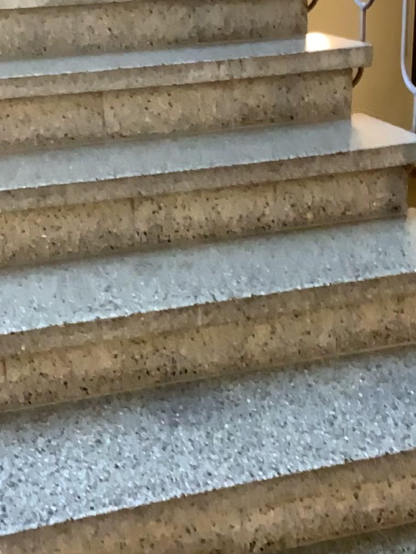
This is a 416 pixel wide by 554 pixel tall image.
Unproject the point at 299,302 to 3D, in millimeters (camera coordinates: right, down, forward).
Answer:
(166, 45, 1601)

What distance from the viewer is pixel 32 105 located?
1.93 m

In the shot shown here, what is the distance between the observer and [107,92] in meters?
1.97

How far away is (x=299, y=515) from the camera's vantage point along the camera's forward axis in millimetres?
1380

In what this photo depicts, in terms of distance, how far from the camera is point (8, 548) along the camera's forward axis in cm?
125

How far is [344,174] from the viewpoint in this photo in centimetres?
185

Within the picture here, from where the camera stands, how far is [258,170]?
179 cm

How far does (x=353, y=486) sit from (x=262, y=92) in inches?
39.7

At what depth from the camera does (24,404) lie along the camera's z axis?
5.00 feet

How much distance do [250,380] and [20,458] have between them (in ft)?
1.45

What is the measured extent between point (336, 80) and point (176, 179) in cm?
58

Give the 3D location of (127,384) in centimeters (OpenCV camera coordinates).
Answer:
(-14, 19, 156)

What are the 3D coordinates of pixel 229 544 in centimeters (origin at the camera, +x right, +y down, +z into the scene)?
(3, 41, 137)

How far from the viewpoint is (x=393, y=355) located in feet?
5.45

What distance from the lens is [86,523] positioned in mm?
1267
